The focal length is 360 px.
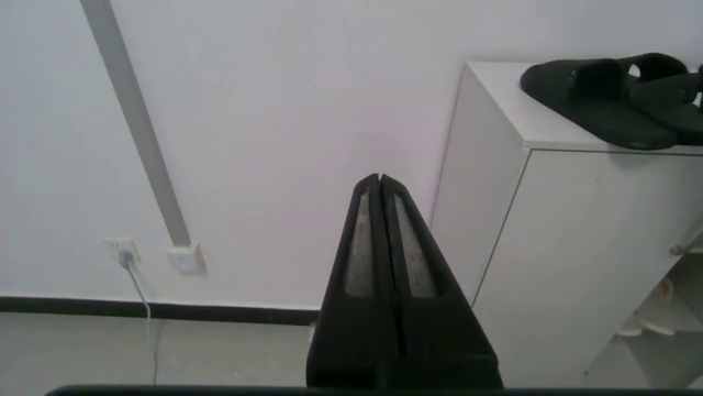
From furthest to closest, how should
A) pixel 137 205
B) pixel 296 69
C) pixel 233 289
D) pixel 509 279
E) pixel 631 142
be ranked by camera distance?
pixel 233 289, pixel 137 205, pixel 296 69, pixel 509 279, pixel 631 142

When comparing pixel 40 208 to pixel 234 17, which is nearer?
pixel 234 17

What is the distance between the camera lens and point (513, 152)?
17.09 inches

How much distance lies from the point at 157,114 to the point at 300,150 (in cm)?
29.3

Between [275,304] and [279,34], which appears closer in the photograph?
[279,34]

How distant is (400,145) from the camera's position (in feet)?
2.458

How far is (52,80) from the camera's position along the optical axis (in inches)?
26.64

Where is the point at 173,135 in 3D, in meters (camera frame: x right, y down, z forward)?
(-0.362, -0.140, 0.743)

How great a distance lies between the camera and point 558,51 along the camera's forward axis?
0.648m

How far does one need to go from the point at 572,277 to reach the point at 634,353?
1.913 feet

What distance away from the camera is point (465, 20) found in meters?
0.618

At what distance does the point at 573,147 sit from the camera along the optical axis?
1.305 feet

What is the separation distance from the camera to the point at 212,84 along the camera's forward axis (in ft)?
2.231

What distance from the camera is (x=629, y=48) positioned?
25.48 inches

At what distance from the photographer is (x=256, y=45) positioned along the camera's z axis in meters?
0.641

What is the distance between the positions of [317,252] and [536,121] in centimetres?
63.1

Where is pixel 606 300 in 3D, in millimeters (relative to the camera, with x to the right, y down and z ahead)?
(424, 159, 572)

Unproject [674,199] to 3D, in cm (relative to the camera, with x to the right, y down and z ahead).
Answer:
(41.9, -0.4, 44.7)

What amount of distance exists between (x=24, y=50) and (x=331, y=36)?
55.5 centimetres

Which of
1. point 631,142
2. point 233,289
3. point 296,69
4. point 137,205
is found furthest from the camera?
point 233,289

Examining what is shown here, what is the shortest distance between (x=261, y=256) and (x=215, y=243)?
0.121m

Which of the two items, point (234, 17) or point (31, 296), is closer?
point (234, 17)

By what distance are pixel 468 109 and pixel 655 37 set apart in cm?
38.3
